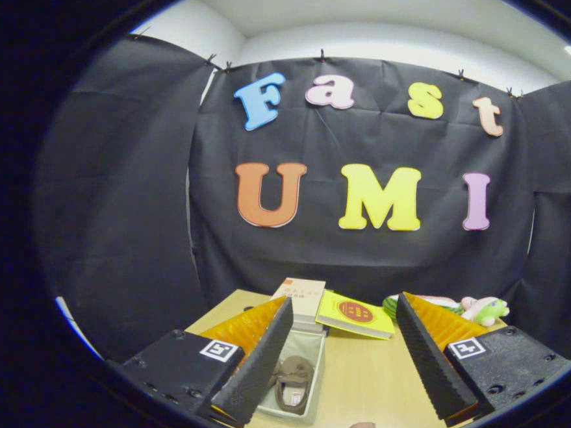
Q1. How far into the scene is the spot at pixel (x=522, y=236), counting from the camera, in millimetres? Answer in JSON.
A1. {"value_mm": 576}

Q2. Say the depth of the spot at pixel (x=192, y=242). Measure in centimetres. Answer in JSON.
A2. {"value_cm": 106.2}

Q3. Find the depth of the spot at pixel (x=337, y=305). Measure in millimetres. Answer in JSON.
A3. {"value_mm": 624}

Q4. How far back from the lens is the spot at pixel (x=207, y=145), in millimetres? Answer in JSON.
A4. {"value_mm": 1030}

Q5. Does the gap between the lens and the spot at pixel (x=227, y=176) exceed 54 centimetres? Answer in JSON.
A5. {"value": true}

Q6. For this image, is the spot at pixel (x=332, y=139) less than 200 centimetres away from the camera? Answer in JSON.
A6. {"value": true}

